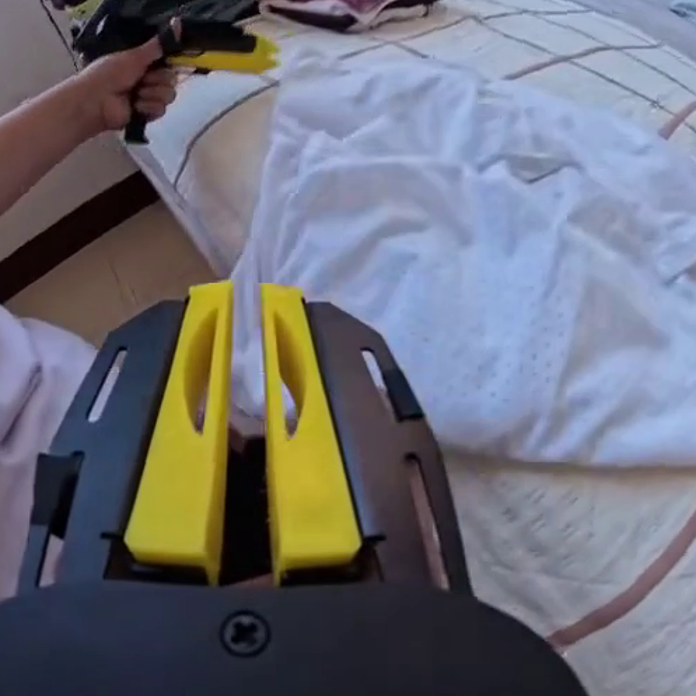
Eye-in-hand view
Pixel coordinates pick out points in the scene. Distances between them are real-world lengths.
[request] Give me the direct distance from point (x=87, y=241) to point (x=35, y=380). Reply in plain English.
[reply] About 1.338 meters apart.
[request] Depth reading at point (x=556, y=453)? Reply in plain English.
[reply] Somewhere near 0.204 meters.
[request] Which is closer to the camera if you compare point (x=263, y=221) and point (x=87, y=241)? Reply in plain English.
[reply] I'd say point (x=263, y=221).
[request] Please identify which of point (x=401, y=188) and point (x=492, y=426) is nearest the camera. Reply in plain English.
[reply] Point (x=492, y=426), by the look of it.
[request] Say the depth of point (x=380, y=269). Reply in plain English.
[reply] It's roughly 0.274 meters from the lens.
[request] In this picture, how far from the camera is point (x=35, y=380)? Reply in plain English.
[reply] Roughly 0.198 meters from the viewpoint.
